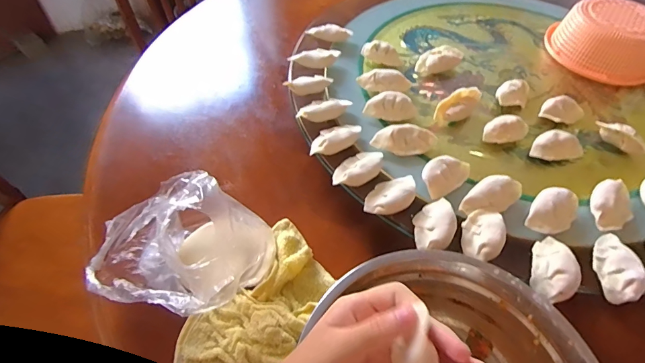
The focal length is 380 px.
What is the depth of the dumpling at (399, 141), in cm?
46.9
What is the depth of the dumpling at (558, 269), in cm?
36.8
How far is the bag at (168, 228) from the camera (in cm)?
36.6
